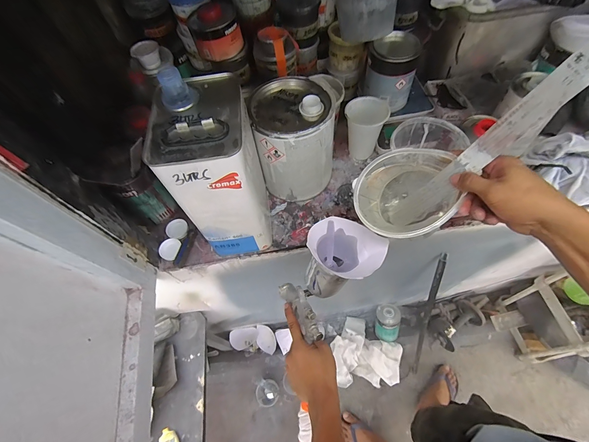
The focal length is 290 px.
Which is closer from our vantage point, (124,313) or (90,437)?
(90,437)

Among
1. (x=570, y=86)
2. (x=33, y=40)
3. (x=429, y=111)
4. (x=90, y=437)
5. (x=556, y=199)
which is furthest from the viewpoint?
(x=429, y=111)

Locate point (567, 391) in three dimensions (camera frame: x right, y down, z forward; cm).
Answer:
(116.0, 72.2, 121.9)

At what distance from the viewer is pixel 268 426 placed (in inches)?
49.59

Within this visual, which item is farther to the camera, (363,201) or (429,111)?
(429,111)

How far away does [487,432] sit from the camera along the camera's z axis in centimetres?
40.8

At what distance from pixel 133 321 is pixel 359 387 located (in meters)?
1.121

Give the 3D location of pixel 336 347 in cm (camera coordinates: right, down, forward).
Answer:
(18.9, 57.1, 129.8)

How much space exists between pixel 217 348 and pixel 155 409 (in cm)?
53.8

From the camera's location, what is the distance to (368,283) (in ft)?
4.373

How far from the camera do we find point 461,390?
48.34 inches

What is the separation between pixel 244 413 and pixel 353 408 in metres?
0.479

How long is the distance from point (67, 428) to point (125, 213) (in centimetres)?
37.1

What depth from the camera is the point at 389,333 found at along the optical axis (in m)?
1.266

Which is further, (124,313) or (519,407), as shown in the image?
(519,407)

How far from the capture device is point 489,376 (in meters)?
1.270

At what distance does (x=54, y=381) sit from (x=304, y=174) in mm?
475

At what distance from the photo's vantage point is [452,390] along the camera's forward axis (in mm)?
1221

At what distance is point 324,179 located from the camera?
0.638 meters

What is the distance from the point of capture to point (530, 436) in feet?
1.296

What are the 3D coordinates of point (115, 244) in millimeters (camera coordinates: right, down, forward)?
(-286, 38, 459)

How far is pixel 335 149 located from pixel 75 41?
554 mm

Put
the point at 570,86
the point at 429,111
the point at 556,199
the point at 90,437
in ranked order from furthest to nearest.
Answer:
the point at 429,111 → the point at 90,437 → the point at 556,199 → the point at 570,86
